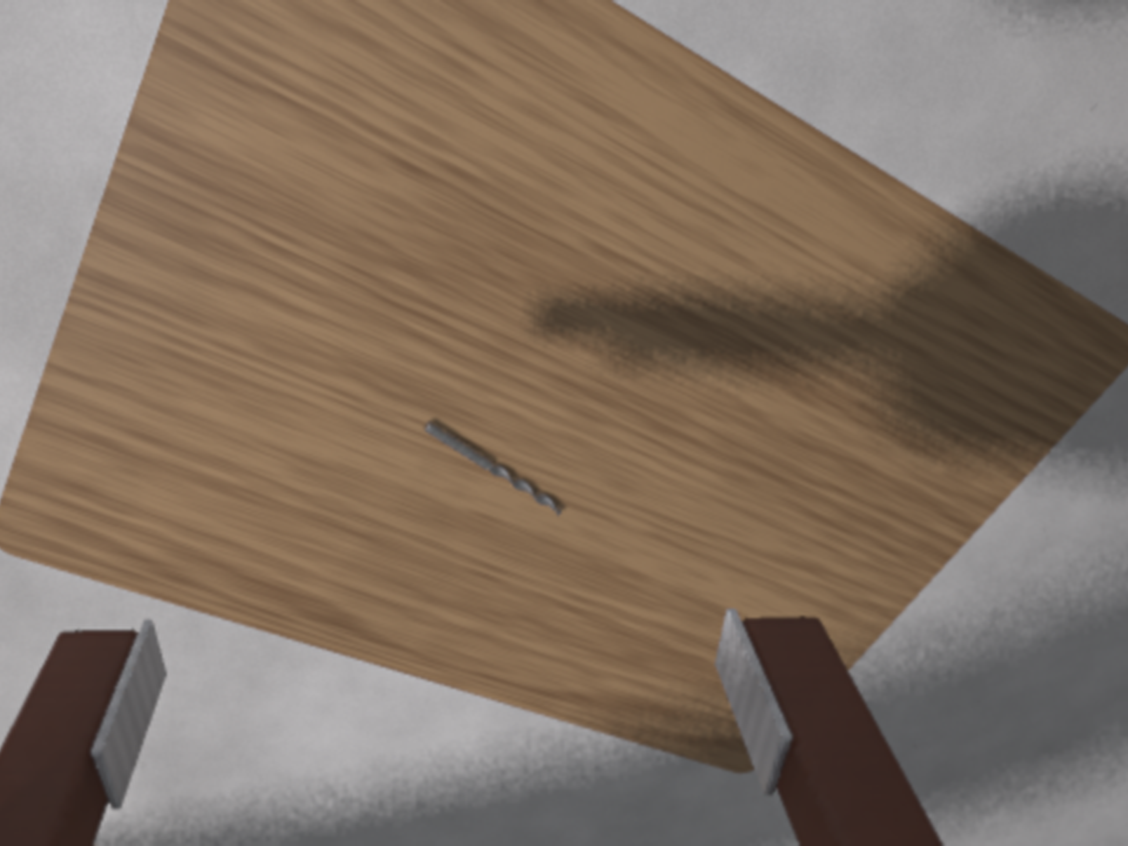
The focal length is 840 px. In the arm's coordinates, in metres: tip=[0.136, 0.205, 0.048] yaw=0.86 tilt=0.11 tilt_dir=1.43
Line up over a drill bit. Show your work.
Drill bit: at (487, 464)
Where the gripper would land: (391, 312)
Gap right in the image: about 0.026 m
Gap up in the image: about -0.046 m
Image right, in the arm's axes = (cos(yaw), sin(yaw)) = (cos(0.86), sin(0.86)) = (0.652, 0.758)
Image up, in the arm's axes = (-sin(yaw), cos(yaw)) = (-0.758, 0.652)
Move = gap right * image right + gap up * image up = 0.026 * (0.652, 0.758) + (-0.046) * (-0.758, 0.652) = (0.052, -0.010) m
New position = tip + move = (0.136, 0.205) + (0.052, -0.010) = (0.188, 0.195) m
Distance to move = sqrt(0.052^2 + (-0.010)^2) = 0.053 m
Lined up before the move (within 0.02 m)? 0.053 >= 0.02, so no
